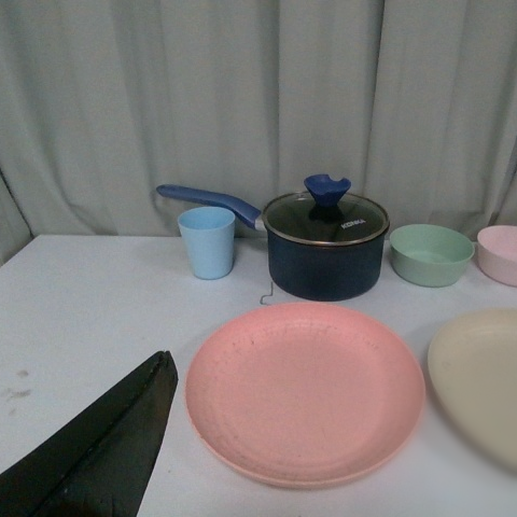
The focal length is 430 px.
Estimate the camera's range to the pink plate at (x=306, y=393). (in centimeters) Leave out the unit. 43
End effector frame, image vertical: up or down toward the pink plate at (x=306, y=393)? down
